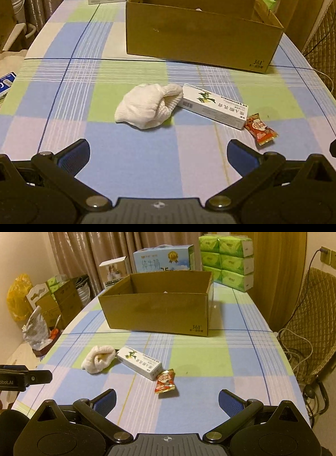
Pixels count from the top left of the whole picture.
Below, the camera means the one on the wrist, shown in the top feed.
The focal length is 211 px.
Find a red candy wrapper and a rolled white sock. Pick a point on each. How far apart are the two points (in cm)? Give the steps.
Red candy wrapper: pixel (260, 128), depth ≈ 32.4 cm
Rolled white sock: pixel (149, 106), depth ≈ 30.7 cm
Gap across the image ≈ 19.1 cm
Depth gap = 32.4 - 30.7 = 1.7 cm
Total distance = √(gap across the image² + depth gap²) = √(19.1² + 1.7²) = 19.2 cm
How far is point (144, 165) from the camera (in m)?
0.288
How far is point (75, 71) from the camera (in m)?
0.417
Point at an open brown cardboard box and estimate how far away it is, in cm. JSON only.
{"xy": [201, 38], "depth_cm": 41.6}
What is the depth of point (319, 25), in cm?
80.6
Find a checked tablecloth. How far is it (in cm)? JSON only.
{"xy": [136, 145], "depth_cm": 31.1}
